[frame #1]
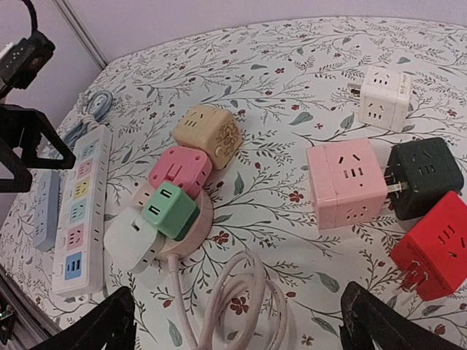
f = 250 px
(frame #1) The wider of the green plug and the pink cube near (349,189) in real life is the pink cube.
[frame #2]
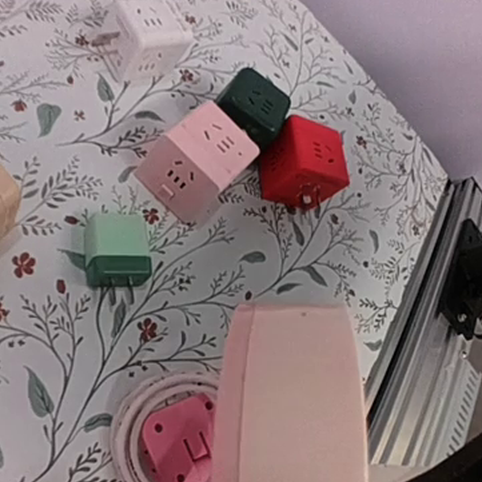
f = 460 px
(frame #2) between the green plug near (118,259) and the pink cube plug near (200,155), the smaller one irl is the green plug.
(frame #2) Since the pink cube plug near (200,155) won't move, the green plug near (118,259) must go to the right in the image to meet it.
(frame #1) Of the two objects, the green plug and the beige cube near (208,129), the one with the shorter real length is the green plug.
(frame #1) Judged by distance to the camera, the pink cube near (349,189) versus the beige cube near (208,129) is closer.
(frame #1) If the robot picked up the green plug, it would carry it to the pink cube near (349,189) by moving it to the right in the frame.
